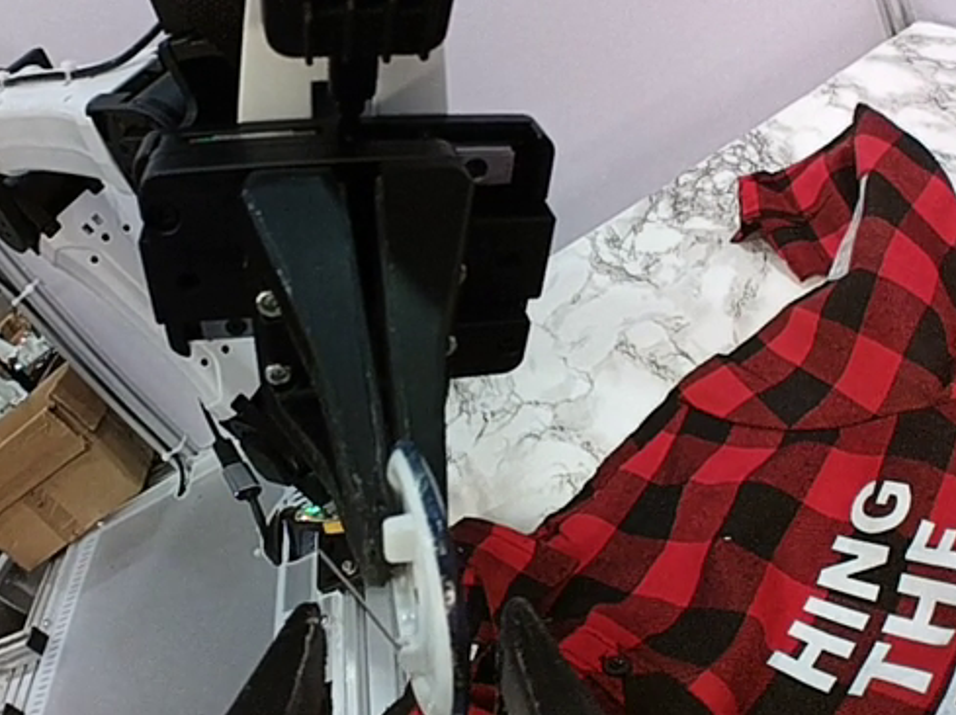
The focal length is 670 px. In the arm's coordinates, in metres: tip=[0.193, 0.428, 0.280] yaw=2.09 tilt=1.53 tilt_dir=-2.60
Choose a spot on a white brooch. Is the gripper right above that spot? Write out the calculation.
White brooch: at (423, 602)
Spot straight below the gripper: (409, 630)
Offset right in the image ≈ 0.010 m
Offset up in the image ≈ -0.005 m (measured parallel to the ground, though from here the point appears above the landing spot)
Image right, in the arm's axes = (cos(yaw), sin(yaw)) = (cos(2.09), sin(2.09)) = (-0.496, 0.868)
Image up, in the arm's axes = (-sin(yaw), cos(yaw)) = (-0.868, -0.496)
Move = offset right × image right + offset up × image up = 0.010 × (-0.496, 0.868) + (-0.005) × (-0.868, -0.496) = (-0.001, 0.011) m
Goal = tip + move = (0.193, 0.428) + (-0.001, 0.011) = (0.192, 0.439) m
Distance to move = √((-0.001)² + 0.011²) = 0.011 m
Lined up (within 0.02 m)? 0.011 < 0.02, so yes
